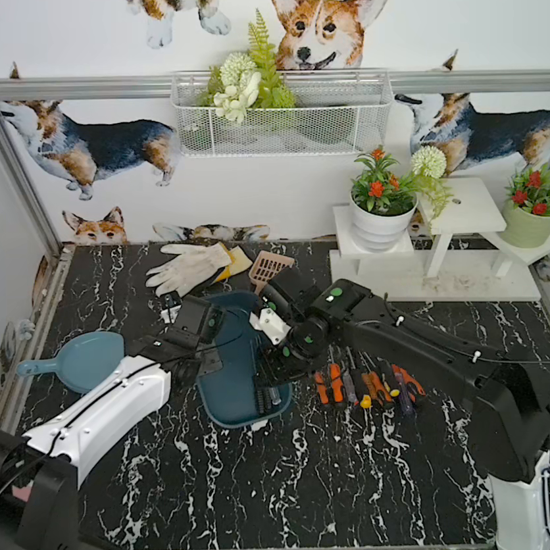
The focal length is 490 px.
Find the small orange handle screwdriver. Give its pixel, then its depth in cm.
(377, 382), 96.7 cm
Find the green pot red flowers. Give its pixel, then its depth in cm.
(531, 210), 93.8 cm
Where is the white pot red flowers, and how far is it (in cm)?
(383, 202), 88.9 cm
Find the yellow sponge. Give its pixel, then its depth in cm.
(239, 260), 119.1 cm
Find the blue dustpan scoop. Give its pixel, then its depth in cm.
(76, 362), 102.9 cm
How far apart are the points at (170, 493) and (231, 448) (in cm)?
12.9
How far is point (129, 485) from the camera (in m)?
0.864
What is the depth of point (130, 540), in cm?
80.4
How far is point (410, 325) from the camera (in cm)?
58.5
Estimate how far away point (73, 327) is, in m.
1.082
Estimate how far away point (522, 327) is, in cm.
107.7
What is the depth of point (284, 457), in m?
0.891
